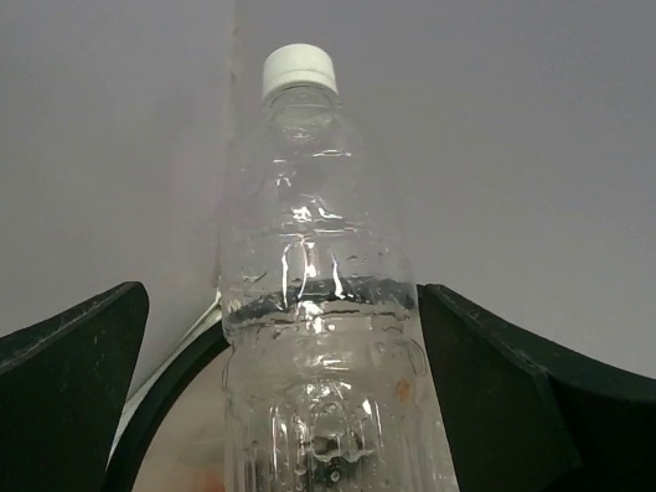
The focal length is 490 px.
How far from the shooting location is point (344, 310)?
5.01 inches

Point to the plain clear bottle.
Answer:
(313,305)

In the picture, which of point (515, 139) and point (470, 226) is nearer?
point (515, 139)

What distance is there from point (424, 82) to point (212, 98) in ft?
0.415

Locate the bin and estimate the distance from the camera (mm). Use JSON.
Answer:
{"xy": [158, 404], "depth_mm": 158}

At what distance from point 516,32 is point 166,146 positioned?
18.6 cm

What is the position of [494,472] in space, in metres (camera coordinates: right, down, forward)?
(0.032, 0.044, 0.096)

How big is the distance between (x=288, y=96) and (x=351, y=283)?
66mm

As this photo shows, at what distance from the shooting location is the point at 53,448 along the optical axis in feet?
0.309

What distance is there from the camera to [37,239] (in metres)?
0.219

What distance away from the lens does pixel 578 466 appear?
67 millimetres

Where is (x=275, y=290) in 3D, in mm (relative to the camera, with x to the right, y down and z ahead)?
(-14, 12, 129)

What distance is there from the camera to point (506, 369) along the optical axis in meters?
0.090

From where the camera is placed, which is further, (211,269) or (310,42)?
(211,269)

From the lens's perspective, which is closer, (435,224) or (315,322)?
(315,322)

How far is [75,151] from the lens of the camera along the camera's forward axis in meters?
0.211

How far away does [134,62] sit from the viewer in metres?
0.214

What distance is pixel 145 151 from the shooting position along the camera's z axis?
25.6 centimetres

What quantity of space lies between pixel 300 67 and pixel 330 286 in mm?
74
